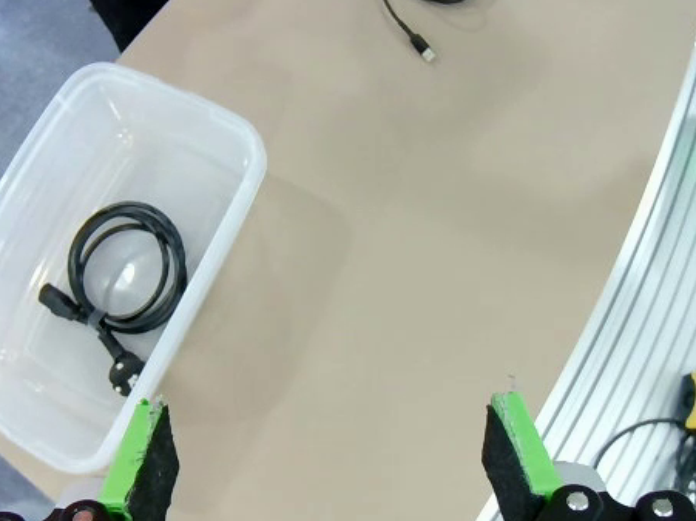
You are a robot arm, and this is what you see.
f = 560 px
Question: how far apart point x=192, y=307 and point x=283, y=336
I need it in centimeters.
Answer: 12.4 cm

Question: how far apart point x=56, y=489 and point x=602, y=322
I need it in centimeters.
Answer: 69.7 cm

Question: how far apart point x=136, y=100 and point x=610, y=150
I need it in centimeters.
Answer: 51.6 cm

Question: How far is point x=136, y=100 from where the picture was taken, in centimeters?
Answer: 48.6 cm

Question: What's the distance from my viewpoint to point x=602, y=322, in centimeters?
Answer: 70.5 cm

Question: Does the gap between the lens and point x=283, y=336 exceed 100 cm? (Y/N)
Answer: N

